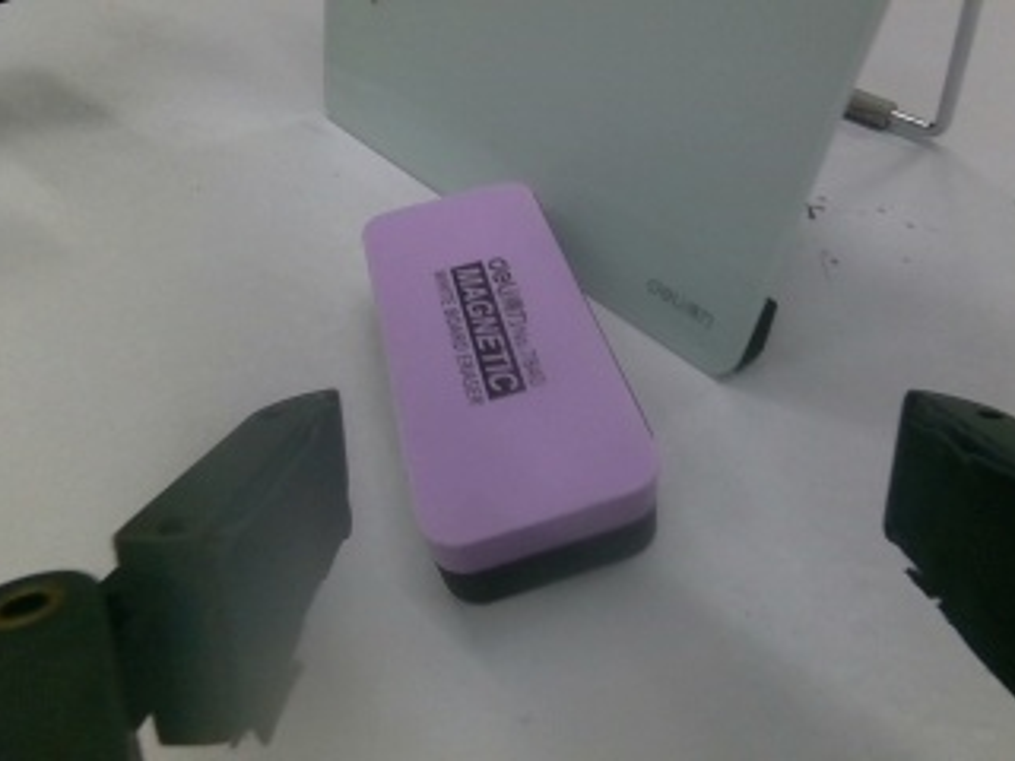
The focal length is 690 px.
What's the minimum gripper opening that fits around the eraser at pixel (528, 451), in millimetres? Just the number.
48
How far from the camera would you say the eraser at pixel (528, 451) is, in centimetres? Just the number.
14.0
